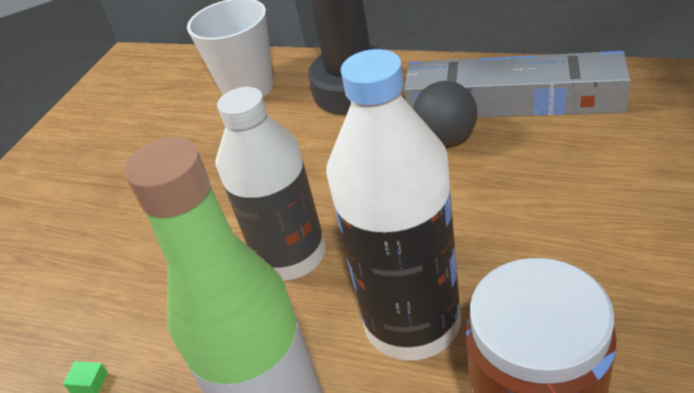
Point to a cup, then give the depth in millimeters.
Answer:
(236, 50), 661 millimeters

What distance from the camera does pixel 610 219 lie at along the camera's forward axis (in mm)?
515

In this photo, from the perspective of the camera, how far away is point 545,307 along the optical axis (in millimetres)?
327

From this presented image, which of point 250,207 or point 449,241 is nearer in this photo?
point 449,241

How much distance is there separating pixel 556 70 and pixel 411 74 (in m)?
0.13

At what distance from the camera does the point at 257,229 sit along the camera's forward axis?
0.49 meters

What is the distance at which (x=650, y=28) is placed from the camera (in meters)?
2.20

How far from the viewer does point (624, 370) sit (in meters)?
0.42

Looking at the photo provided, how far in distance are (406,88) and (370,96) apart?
0.30m

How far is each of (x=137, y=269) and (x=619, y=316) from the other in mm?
369

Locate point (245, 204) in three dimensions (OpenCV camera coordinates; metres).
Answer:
(-0.070, 0.005, 0.471)

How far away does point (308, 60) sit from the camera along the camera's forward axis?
0.75 meters

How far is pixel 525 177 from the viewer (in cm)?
56.3

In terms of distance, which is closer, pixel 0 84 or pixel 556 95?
pixel 556 95

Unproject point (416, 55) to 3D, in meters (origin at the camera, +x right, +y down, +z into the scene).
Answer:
(0.075, -0.151, 0.726)

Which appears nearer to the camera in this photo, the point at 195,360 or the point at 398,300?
the point at 195,360

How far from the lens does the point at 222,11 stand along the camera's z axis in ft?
2.33

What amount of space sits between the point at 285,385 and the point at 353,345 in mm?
132
